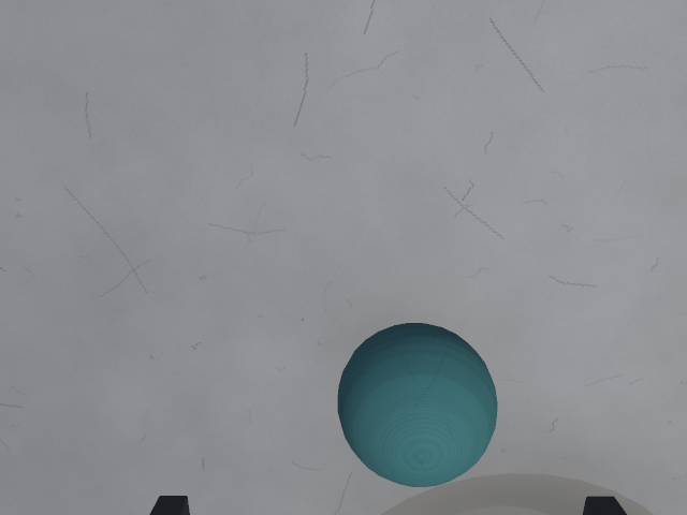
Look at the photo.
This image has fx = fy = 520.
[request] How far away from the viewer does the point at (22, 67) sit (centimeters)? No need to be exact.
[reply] Around 18 centimeters.
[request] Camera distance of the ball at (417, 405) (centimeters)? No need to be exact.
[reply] Around 16 centimeters.
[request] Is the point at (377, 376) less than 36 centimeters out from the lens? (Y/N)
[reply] Y.
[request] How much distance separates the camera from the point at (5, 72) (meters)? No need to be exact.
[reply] Around 0.18 meters.
